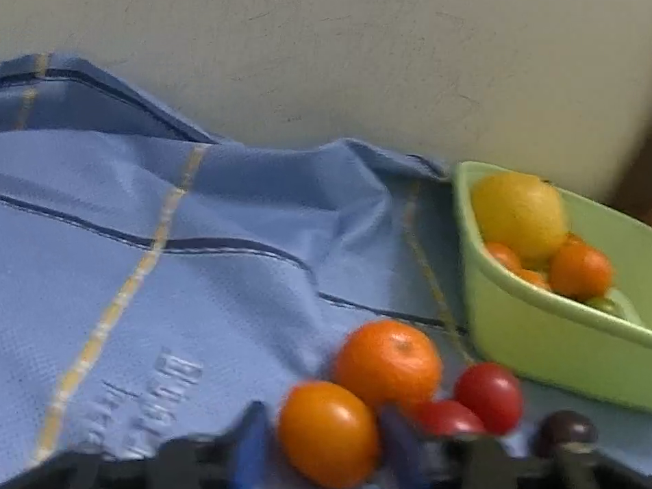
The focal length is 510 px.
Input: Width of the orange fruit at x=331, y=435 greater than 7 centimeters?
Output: No.
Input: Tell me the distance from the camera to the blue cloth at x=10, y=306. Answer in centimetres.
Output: 16.9 centimeters.
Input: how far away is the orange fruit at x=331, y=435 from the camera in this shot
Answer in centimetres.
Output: 14.3 centimeters.
